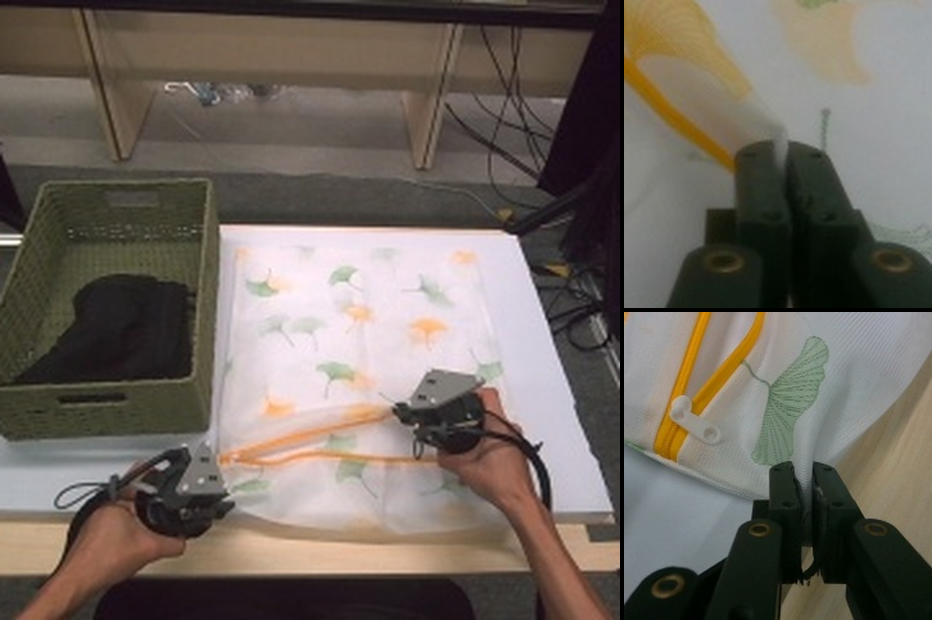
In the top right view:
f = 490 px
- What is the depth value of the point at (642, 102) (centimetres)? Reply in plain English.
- The point at (642, 102) has a depth from the camera of 11.7 centimetres.
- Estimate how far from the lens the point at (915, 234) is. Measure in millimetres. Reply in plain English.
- The range from the camera to the point at (915, 234) is 147 millimetres.
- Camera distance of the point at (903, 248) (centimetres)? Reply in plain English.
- The distance from the camera to the point at (903, 248) is 7.5 centimetres.
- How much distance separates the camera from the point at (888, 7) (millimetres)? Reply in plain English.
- The distance from the camera to the point at (888, 7) is 186 millimetres.
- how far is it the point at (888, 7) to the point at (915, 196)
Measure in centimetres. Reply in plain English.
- The distance from the point at (888, 7) to the point at (915, 196) is 7.5 centimetres.
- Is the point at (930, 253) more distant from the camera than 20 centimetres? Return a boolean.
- False
